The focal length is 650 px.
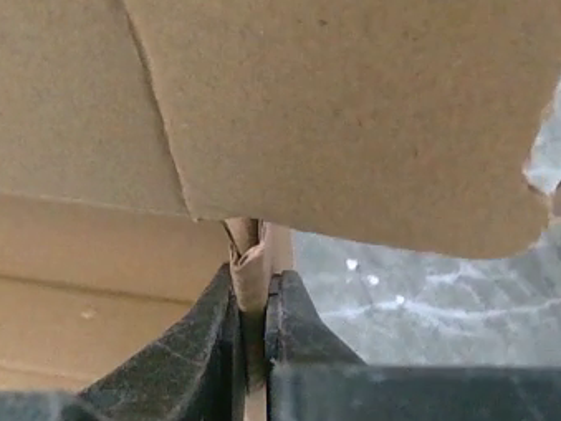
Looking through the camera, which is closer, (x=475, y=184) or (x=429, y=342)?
(x=475, y=184)

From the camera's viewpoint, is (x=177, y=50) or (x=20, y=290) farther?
(x=20, y=290)

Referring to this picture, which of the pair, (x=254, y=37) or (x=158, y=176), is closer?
(x=254, y=37)

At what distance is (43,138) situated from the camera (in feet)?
0.340

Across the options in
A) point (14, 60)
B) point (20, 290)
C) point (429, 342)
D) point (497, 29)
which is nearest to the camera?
point (497, 29)

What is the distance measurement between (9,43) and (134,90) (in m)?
0.018

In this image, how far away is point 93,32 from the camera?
83 millimetres

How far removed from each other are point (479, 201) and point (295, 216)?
28mm

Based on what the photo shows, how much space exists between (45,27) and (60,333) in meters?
0.123

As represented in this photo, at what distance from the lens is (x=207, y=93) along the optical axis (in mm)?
86

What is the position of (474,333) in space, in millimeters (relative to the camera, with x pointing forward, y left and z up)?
(253, -75, -48)

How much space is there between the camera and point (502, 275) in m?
0.258

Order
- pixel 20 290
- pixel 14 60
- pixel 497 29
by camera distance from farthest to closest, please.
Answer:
1. pixel 20 290
2. pixel 14 60
3. pixel 497 29

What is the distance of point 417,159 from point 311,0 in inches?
1.07

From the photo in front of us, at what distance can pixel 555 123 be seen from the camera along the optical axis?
0.275 m

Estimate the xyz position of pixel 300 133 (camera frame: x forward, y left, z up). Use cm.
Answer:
(8.8, -0.3, 1.0)

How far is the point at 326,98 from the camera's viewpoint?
0.081 metres

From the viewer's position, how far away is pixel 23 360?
18.6 centimetres

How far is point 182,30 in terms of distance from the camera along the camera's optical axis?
0.258 feet

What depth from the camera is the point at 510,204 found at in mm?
90

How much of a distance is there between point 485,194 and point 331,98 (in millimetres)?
26

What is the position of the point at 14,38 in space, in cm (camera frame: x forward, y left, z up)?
(8.8, 3.6, 2.3)

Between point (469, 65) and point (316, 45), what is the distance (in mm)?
17
